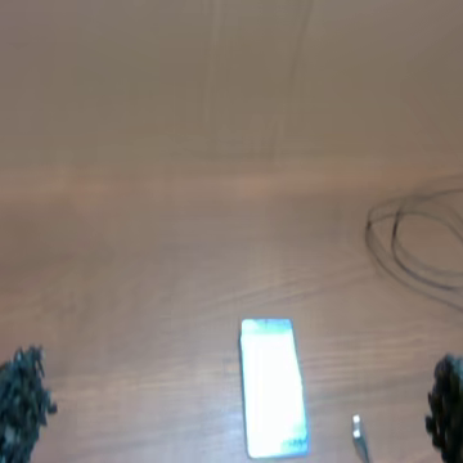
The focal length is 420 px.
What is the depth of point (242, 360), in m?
0.550
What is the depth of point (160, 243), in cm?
64.3
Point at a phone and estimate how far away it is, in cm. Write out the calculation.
Pixel: (272, 377)
Opposite edges: (244, 389), (302, 385)
Size in the image = sqrt((302 - 244)^2 + (389 - 385)^2) = 58 px
Physical size: about 7.6 cm
Depth = focal length * physical size / size in the image = 420 * 7.6 / 58 = 55.0 cm
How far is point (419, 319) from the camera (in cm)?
63.7
